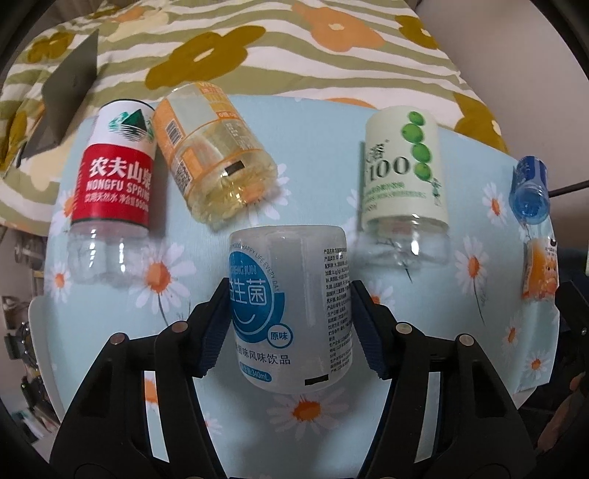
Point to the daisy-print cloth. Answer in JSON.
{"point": [320, 147]}
